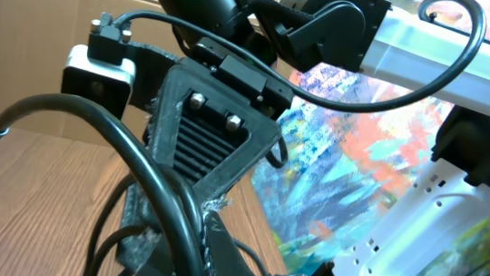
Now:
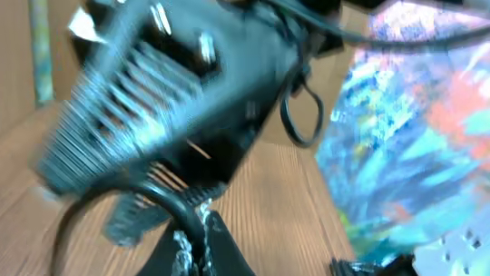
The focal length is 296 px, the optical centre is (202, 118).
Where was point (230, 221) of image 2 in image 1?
hidden
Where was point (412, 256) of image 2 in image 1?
[331, 263]
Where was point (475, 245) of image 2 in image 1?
[375, 249]
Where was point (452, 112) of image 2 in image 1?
[360, 141]
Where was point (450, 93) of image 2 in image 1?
[358, 124]
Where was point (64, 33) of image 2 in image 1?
[4, 52]
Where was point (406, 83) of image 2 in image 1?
[326, 115]
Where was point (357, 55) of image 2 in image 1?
hidden
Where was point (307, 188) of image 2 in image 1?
[245, 210]
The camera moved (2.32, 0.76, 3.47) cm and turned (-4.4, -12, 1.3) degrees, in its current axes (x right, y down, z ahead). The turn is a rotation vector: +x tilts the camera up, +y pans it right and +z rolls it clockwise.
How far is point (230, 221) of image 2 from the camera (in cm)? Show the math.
In image 1: hidden, so can't triangulate
Depth by eye: about 56.8 cm
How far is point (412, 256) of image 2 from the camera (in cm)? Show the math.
In image 1: (331, 263)
Lens distortion: small
With the camera's turn undone = (331, 263) rotated by (4.4, 12, -1.3) degrees = (410, 248)
Parallax in y = 248 - 256 = -8 px, too small to triangulate
Depth by eye: about 33.4 cm
